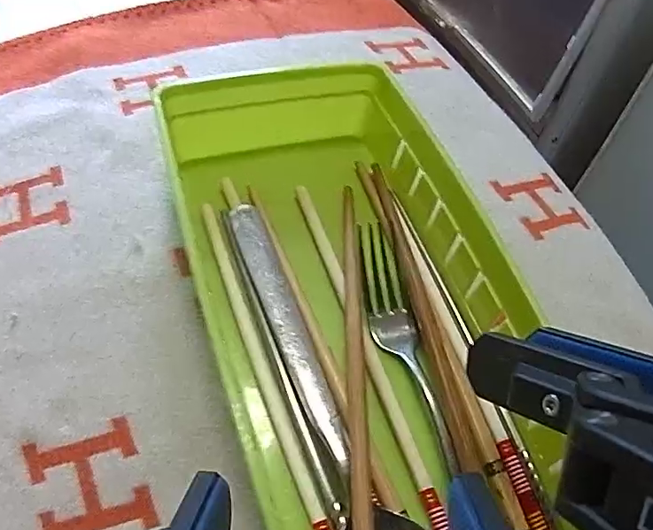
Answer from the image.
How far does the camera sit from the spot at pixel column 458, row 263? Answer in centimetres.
23.2
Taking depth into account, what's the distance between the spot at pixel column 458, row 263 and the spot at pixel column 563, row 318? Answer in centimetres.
6.4
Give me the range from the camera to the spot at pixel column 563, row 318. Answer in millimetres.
246
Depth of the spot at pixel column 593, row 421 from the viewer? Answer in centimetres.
7.8
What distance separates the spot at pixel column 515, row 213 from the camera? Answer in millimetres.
284
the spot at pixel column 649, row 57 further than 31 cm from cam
Yes.
